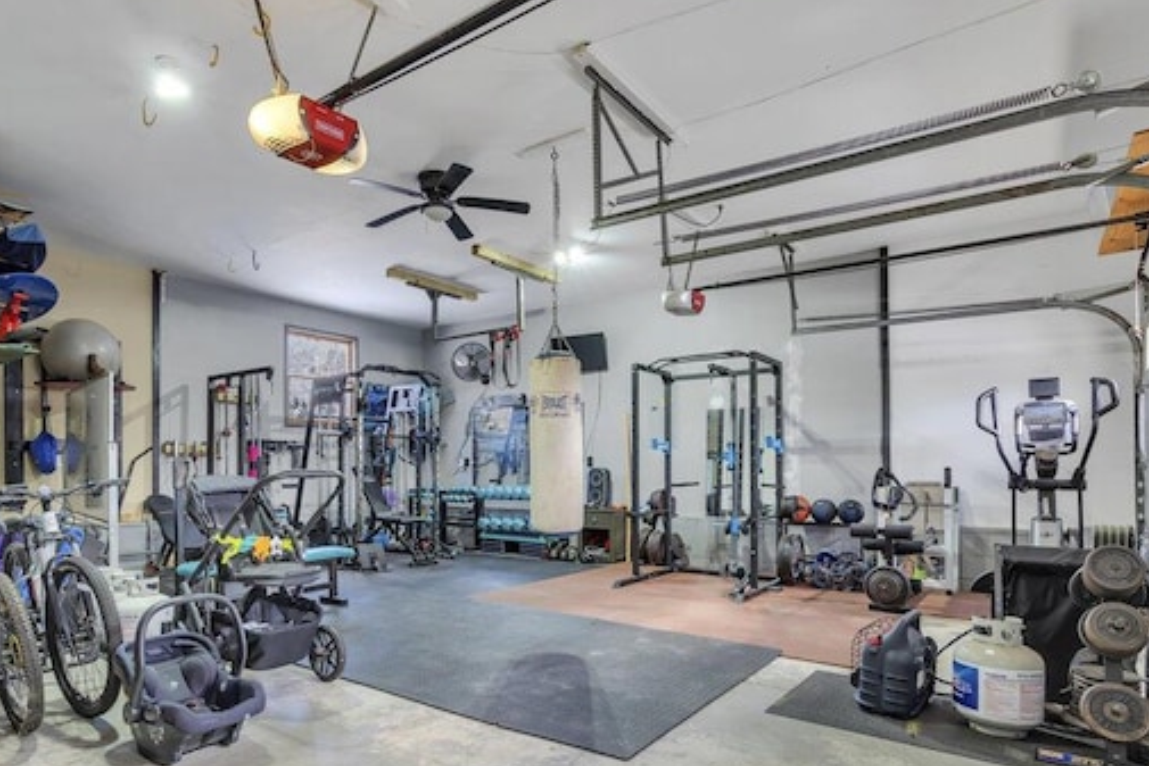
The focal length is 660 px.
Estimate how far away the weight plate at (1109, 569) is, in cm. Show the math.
Edge pixels: (1079, 573), (1147, 573)
Actual size ~ 29.3 cm
Size in pixels = 1147 - 1079 = 68 px
Depth = focal length * actual size / size in pixels = 660 * 29.3 / 68 = 284.4 cm
